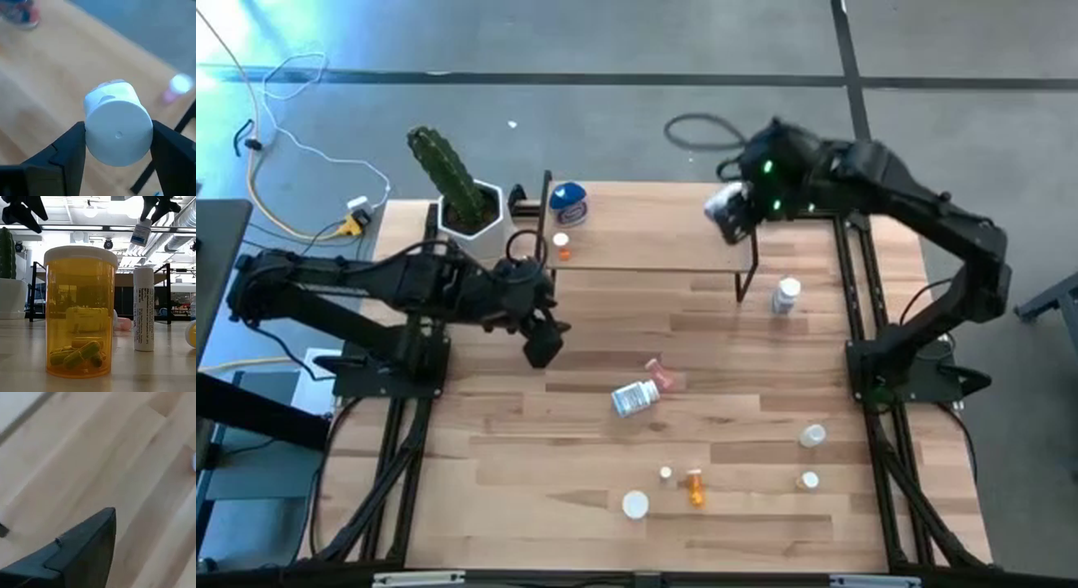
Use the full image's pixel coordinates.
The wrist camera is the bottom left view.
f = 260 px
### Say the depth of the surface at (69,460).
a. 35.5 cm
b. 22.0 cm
a.

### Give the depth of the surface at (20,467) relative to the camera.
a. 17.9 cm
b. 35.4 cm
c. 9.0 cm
b.

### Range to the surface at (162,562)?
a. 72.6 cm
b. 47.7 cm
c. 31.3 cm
c.

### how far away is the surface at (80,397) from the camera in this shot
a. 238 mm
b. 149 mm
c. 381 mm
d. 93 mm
c.

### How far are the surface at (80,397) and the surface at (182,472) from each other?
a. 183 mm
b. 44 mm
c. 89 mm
a.

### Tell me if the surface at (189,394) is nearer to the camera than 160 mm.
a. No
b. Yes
a.

